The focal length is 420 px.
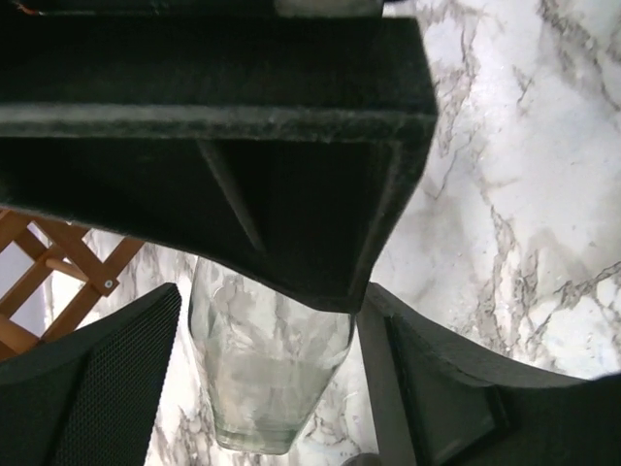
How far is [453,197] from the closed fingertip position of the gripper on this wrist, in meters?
0.214

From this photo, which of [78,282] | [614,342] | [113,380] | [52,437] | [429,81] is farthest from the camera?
[78,282]

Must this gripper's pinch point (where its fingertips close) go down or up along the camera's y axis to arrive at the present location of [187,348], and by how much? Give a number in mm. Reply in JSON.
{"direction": "down", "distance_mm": 111}

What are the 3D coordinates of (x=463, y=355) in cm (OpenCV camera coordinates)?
(3.0, 2.4, 8.4)

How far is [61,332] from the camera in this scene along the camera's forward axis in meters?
0.373

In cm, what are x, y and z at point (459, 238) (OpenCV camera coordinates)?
(11.0, 0.4, 31.7)

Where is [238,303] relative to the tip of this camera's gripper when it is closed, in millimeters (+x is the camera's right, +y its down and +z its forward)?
(-6, 1, -22)

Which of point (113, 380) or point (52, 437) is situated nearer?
point (52, 437)

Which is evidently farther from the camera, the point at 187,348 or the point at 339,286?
the point at 187,348

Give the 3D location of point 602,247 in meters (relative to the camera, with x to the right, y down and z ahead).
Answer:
(0.184, 0.009, 0.274)

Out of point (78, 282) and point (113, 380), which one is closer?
point (113, 380)

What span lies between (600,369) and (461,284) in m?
0.098

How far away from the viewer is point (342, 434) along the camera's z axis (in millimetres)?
372

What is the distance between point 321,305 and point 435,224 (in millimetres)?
241

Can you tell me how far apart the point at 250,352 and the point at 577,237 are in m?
0.247

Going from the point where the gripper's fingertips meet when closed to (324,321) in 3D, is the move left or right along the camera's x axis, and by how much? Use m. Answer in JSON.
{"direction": "right", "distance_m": 0.020}

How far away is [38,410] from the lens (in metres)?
0.060

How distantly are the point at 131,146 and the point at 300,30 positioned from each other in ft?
0.104

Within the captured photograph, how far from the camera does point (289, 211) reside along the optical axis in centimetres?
7.3

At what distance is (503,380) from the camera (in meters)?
0.066

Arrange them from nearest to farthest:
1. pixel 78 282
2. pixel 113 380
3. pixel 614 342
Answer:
pixel 113 380
pixel 614 342
pixel 78 282

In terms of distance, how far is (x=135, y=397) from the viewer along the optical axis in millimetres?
101

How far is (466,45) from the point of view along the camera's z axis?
309mm

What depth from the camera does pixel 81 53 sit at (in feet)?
0.143

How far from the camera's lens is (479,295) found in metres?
0.311

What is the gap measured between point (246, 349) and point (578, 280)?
24.7cm

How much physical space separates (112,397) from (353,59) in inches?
3.27
